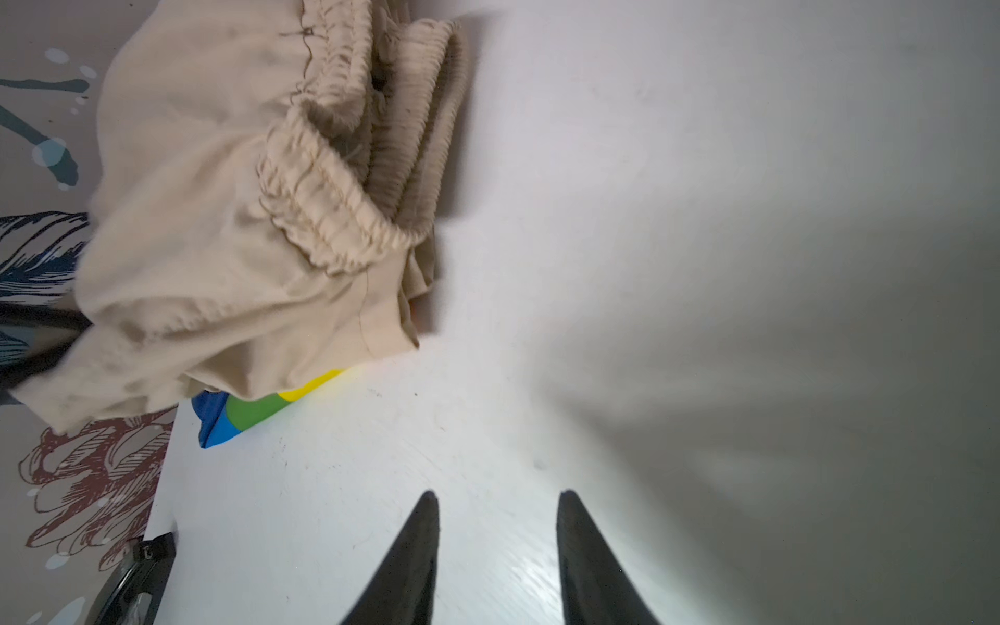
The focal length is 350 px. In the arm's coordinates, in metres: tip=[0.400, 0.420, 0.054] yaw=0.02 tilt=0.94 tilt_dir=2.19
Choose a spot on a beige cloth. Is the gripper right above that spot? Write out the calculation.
Beige cloth: pixel (258, 257)
Where the gripper would land: (559, 483)
Error right in the image ≈ -0.095 m
Error up in the image ≈ 0.080 m
Image right, in the arm's axes = (cos(yaw), sin(yaw)) = (cos(0.02), sin(0.02)) = (1.000, 0.020)
Image up, in the arm's axes = (-sin(yaw), cos(yaw)) = (-0.020, 1.000)
Move = error right · image right + error up · image up = -0.095 · (1.000, 0.020) + 0.080 · (-0.020, 1.000) = (-0.097, 0.078) m
Target = tip + move = (0.400, 0.420) + (-0.097, 0.078) = (0.303, 0.498) m
Length of the move = √((-0.097)² + 0.078²) = 0.124 m
Lined up (within 0.02 m)? 0.124 ≥ 0.02, so no
